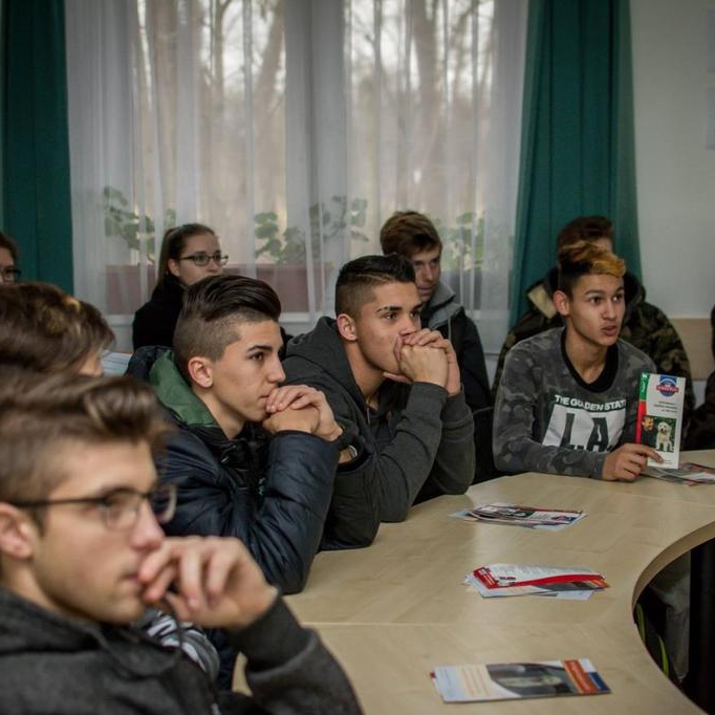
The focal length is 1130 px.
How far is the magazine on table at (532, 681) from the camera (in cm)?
169.5
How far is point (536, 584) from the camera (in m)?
2.158
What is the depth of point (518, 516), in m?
2.701
